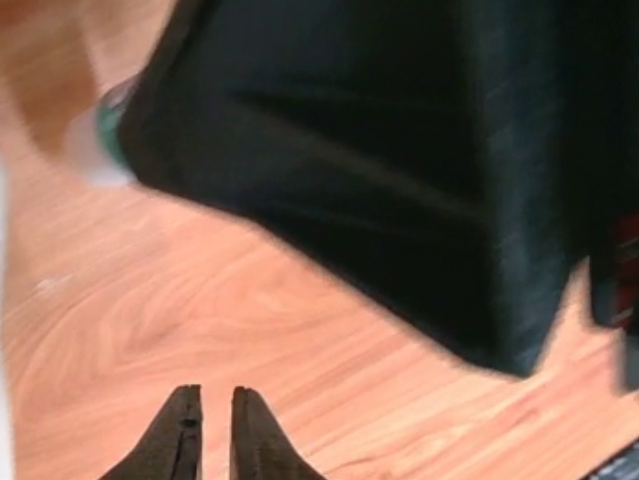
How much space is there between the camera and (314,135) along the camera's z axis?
0.100 meters

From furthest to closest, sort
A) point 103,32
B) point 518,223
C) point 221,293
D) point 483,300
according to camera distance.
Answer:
point 221,293, point 103,32, point 483,300, point 518,223

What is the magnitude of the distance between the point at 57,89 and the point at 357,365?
13.2 centimetres

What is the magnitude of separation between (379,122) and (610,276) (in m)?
0.031

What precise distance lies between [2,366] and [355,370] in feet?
0.377

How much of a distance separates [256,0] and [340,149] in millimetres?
20

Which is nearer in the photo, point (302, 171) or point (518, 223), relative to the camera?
point (518, 223)

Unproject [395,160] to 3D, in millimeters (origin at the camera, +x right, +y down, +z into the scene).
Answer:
(8, -9, 93)

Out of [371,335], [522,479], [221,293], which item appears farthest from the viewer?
[522,479]

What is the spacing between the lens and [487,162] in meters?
0.073

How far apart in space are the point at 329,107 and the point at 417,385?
0.627 ft

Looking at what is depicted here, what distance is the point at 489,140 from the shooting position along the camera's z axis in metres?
0.071

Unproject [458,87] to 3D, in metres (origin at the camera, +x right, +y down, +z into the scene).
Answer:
(0.015, -0.016, 0.090)

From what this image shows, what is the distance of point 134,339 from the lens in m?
0.202

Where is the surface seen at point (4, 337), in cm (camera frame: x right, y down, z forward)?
(-7.5, 2.3, 18.0)

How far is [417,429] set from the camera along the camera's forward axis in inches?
11.23

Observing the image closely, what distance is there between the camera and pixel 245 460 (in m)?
0.103

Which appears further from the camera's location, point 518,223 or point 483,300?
point 483,300

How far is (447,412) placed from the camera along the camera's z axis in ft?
0.957

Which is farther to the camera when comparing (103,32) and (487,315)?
(103,32)

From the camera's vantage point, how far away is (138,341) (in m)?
0.203

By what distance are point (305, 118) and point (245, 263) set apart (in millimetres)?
117

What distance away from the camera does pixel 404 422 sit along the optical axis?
279 millimetres
